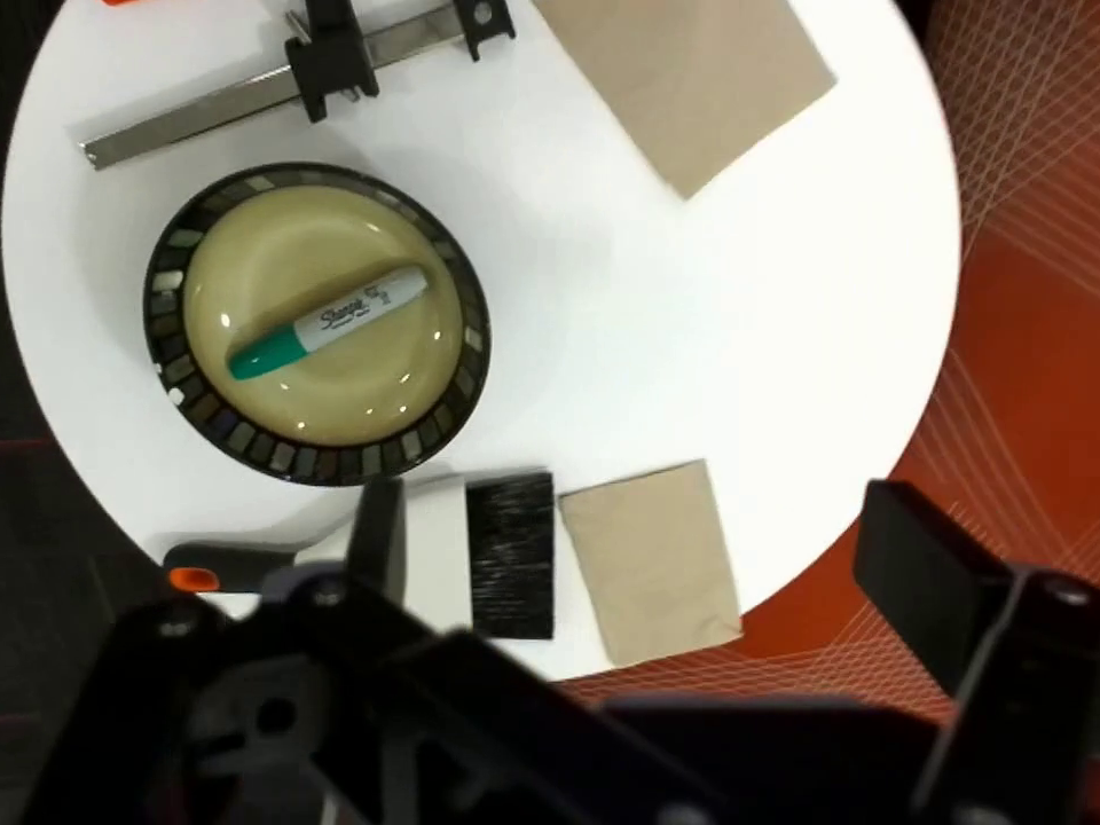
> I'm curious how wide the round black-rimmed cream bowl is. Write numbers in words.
Eight inches.
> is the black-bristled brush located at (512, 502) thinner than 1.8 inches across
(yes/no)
No.
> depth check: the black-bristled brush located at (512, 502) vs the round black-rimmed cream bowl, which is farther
The black-bristled brush.
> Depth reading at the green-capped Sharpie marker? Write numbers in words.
Twenty inches.
